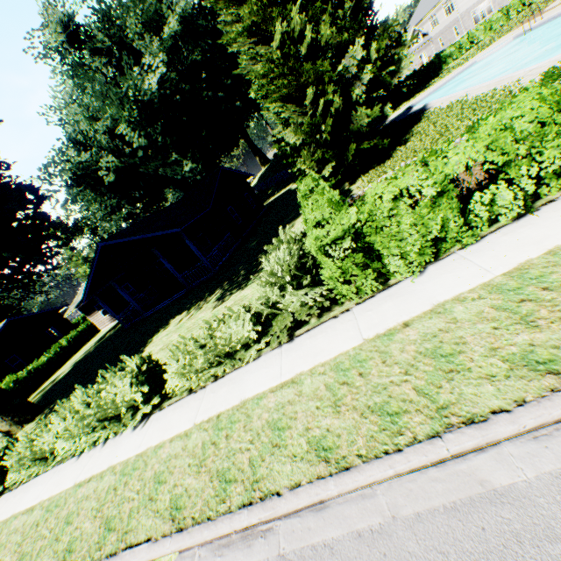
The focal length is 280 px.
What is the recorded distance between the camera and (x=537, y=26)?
71.7 ft

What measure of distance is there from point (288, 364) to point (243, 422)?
1.35 m

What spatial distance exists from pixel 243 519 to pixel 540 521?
3104 mm

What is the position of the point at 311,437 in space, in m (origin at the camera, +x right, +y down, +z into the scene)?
(0.44, 2.22, 3.95)

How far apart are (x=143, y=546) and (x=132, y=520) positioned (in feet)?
2.42

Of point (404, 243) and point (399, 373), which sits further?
point (404, 243)

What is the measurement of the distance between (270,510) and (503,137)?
6.52 meters

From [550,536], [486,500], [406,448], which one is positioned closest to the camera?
[550,536]

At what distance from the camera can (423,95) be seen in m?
27.9

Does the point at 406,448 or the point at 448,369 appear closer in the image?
the point at 406,448

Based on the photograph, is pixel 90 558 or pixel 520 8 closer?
pixel 90 558

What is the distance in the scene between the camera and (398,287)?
18.1 feet

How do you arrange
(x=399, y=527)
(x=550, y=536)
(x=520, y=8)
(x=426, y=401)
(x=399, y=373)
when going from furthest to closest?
(x=520, y=8)
(x=399, y=373)
(x=426, y=401)
(x=399, y=527)
(x=550, y=536)

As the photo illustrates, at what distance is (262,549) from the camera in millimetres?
3287

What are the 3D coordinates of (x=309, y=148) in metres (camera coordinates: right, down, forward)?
(1.66, -7.46, 15.86)

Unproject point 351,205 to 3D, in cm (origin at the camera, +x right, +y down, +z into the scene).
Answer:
(312, -331, 1239)

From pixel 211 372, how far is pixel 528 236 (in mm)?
6892

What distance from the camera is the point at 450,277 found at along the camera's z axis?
4.88m

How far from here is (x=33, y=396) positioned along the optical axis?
23.1m

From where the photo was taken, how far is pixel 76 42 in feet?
90.5

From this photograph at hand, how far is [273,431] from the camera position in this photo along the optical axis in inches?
176

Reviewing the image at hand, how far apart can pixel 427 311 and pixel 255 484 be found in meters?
3.64

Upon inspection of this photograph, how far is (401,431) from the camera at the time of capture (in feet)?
10.8
